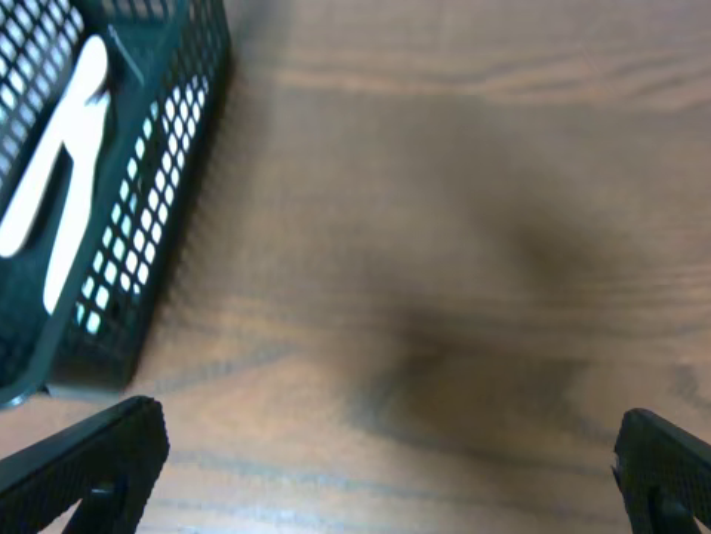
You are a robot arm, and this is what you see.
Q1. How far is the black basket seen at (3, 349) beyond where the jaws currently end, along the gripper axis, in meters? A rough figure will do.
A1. 0.14

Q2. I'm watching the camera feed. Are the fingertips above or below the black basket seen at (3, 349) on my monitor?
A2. below

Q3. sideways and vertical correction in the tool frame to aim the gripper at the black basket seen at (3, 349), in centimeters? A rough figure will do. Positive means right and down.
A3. (-21, 8)

